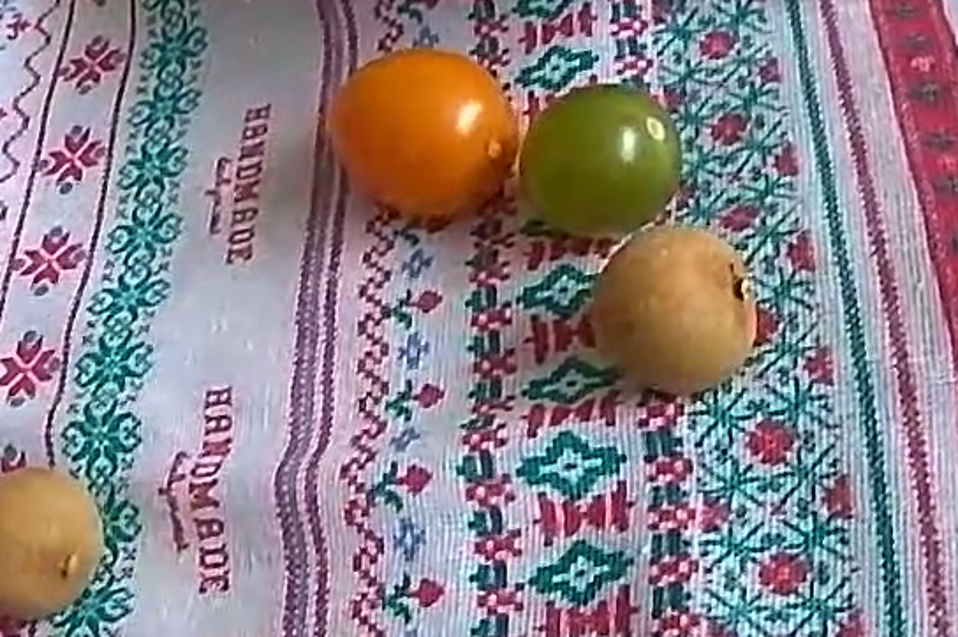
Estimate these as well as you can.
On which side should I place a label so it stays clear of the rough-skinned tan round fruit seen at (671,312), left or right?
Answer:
Left
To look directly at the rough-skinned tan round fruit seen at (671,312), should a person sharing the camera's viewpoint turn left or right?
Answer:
Right
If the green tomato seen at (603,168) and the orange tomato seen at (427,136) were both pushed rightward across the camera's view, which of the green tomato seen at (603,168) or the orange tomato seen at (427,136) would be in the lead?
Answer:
The green tomato
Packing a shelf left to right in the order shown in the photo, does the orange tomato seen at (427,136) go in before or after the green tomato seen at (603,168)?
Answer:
Before
